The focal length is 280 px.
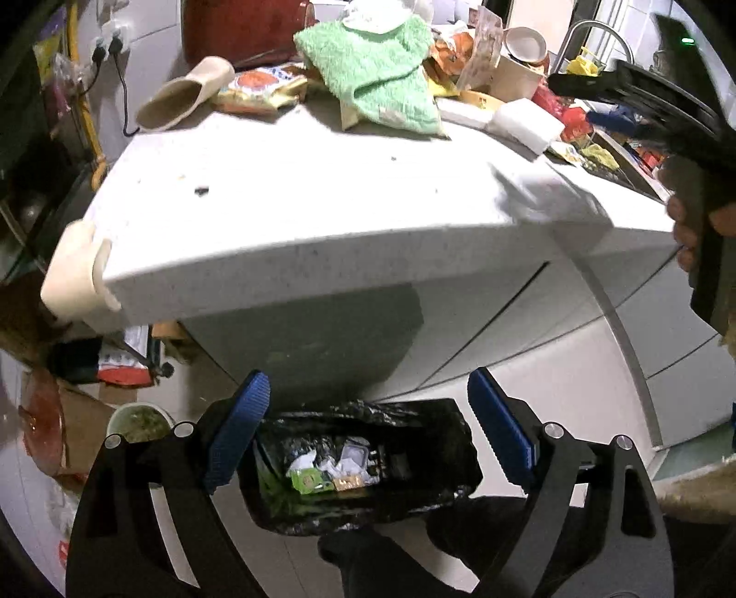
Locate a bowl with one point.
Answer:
(138, 421)

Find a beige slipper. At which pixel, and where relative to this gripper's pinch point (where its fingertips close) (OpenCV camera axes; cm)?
(184, 94), offset (-16.5, -21.7, 2.9)

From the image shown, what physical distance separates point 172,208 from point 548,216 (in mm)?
236

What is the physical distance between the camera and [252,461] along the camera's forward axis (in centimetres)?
37.6

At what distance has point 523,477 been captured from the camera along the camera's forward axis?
61mm

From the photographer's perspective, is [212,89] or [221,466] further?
[212,89]

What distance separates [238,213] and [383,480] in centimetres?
75.7

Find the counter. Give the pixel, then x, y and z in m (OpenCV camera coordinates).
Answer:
(322, 193), at (-0.024, -0.054, 0.136)

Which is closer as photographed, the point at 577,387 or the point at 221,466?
the point at 221,466

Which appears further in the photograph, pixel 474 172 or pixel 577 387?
pixel 577 387

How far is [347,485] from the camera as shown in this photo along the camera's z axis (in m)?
0.634

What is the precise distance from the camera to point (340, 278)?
150mm

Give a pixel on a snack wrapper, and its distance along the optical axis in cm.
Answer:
[258, 90], 16.6 cm

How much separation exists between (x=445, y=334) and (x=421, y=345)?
0.130ft

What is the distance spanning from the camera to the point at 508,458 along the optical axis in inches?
2.81

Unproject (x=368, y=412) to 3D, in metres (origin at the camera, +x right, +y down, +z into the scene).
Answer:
(-0.002, 0.184, 0.433)

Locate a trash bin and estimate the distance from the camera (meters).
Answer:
(456, 428), 0.456 meters

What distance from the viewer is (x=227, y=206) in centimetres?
12.4

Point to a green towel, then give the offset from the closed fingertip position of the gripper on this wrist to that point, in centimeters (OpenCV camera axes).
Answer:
(382,69), offset (1.0, -20.9, 3.1)

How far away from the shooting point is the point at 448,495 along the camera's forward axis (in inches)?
15.82

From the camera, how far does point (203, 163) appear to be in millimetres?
143

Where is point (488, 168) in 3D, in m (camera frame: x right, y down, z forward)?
(0.089, -0.098, 0.182)

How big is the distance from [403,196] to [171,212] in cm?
12.6
